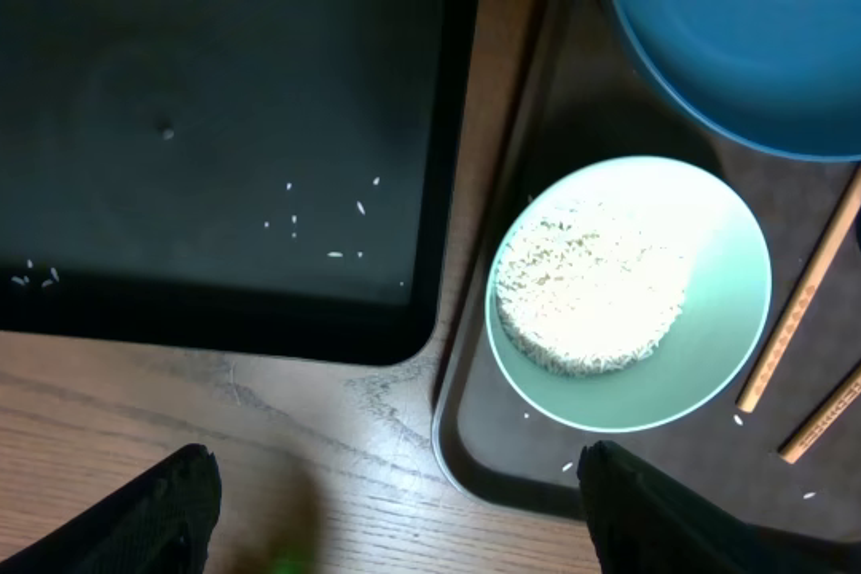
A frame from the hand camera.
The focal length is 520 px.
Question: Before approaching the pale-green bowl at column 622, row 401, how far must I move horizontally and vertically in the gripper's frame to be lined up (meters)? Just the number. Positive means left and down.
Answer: (-0.109, 0.084)

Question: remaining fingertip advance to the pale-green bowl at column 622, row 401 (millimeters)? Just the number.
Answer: 126

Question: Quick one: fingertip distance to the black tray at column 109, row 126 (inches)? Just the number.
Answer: 8.9

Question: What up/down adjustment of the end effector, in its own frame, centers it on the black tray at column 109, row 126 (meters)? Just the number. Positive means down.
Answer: -0.034

